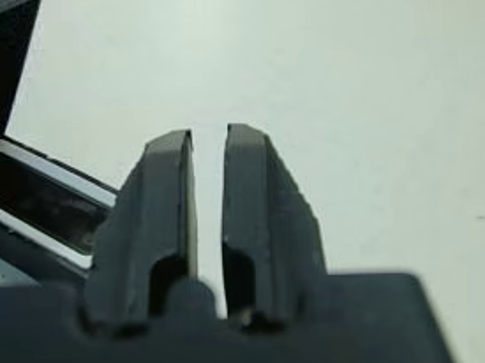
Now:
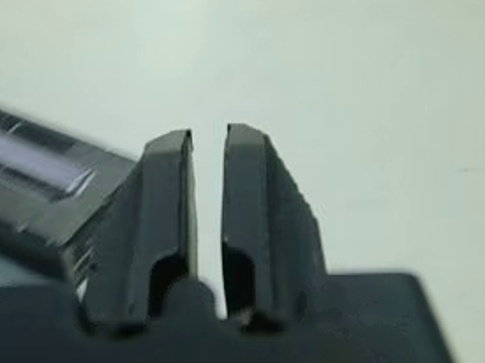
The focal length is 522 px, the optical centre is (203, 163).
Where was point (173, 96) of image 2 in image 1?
[190, 116]
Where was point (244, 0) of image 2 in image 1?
[263, 21]
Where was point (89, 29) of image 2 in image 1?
[111, 43]
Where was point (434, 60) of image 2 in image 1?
[447, 92]
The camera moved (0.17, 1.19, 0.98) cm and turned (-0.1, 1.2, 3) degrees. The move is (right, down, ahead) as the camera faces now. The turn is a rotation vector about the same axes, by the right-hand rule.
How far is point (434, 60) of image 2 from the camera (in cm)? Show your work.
In image 1: (447, 92)
Lens distortion: small
With the camera's turn undone = (447, 92) rotated by (0.1, -1.2, -3) degrees = (430, 79)
Shift in y = 79 - 60 = 19 px
Pixels from centre = 79 - 163 = -84 px
Depth = (focal length * move down - pixels from centre * move ahead) / shift = (522 * 1.19 - (-84) * 0.98) / 19 = (621.18 - (-82.32)) / 19 = 703.5 / 19 = 37.0 cm
